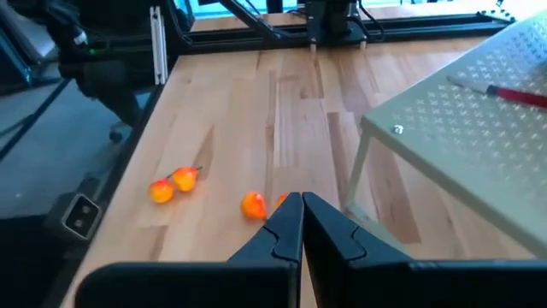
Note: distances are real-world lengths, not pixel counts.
The distance of the spot at 330,109 from the spot at 101,188 is about 374 mm.
Looking through the camera, the spot at 330,109 is about 478 mm away.
Of the spot at 298,257 and the spot at 211,168, the lower depth value goes to the spot at 298,257.
The spot at 139,208 and the spot at 354,155 sit about 310 mm from each other.
Measured point to point, the spot at 298,257 and the spot at 211,168 are 364 mm apart.
